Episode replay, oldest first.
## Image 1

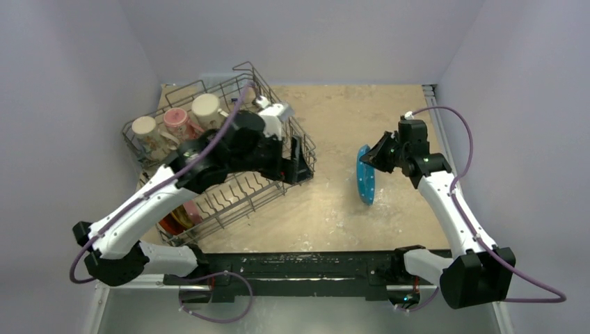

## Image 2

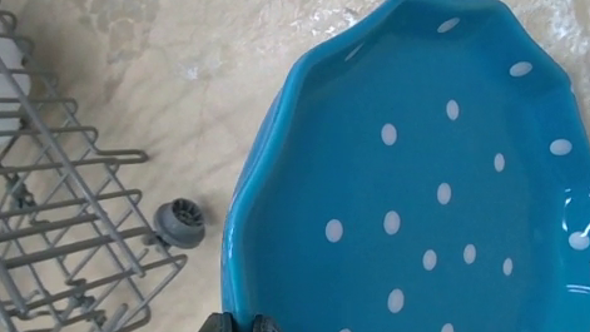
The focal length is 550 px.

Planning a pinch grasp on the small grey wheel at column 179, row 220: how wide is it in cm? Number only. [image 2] 3.4
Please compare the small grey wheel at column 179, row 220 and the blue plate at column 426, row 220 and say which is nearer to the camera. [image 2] blue plate
